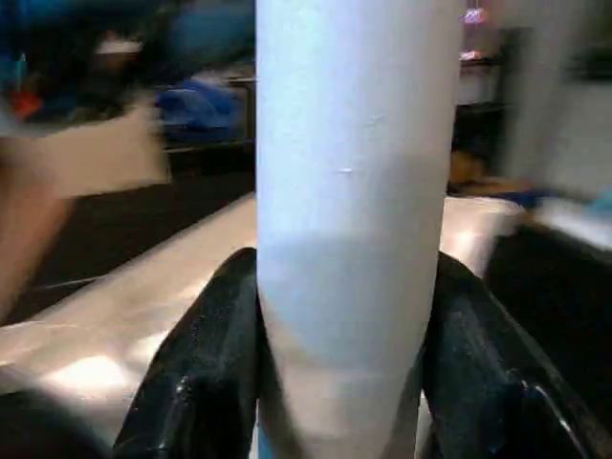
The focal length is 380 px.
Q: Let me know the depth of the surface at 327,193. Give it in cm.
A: About 6.8 centimetres
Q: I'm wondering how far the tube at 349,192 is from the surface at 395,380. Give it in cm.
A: About 4.3 centimetres
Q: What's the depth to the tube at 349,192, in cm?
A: About 6.8 centimetres
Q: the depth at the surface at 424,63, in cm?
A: About 6.3 centimetres
